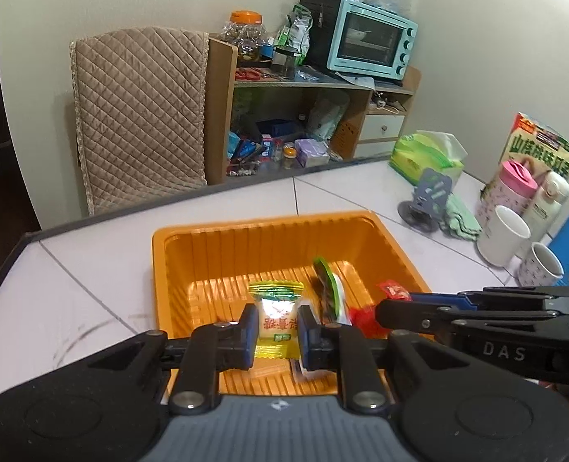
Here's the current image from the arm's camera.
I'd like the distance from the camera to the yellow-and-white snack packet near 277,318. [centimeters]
14.3 centimeters.

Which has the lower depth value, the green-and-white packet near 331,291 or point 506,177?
The green-and-white packet near 331,291.

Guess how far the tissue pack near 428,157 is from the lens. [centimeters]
57.8 centimeters.

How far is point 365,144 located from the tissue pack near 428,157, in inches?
28.9 inches.

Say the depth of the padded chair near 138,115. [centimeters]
84.5 centimeters.

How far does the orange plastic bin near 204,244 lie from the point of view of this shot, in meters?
0.327 meters.

